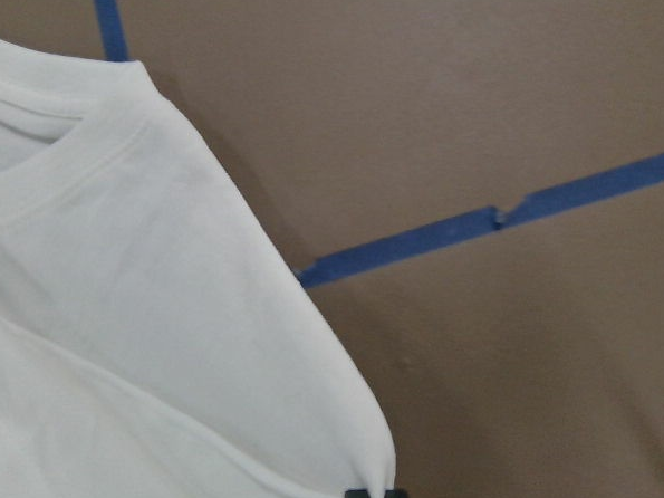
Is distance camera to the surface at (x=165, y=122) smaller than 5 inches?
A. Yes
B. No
B
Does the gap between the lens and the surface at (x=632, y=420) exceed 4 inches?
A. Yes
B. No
A
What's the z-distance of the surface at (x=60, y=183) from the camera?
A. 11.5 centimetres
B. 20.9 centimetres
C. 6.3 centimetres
B
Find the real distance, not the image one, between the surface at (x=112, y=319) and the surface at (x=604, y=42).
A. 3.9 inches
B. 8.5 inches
B
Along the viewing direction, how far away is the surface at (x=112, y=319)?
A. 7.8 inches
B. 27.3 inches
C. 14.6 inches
A
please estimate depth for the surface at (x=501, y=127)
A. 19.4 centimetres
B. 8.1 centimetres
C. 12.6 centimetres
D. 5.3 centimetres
A
